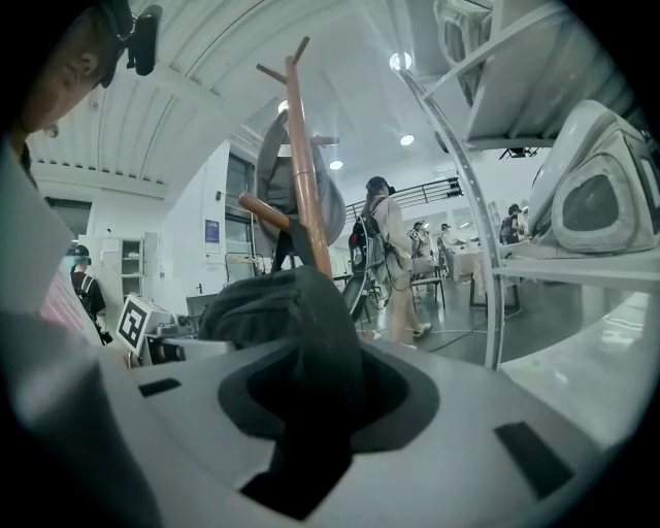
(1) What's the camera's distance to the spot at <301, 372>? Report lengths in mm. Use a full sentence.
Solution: The camera is separated from the spot at <301, 372> by 84mm.
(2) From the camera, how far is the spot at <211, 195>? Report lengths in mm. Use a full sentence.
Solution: Along the camera's viewing axis, the spot at <211, 195> is 2648mm out.
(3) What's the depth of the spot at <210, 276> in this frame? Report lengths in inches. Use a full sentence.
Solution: The spot at <210, 276> sits 97.3in from the camera.
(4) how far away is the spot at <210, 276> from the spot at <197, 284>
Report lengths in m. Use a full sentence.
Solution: The actual distance between the spot at <197, 284> and the spot at <210, 276> is close to 0.288m.
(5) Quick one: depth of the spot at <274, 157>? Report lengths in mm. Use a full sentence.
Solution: The z-distance from the camera to the spot at <274, 157> is 232mm.
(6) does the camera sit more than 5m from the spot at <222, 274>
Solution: no
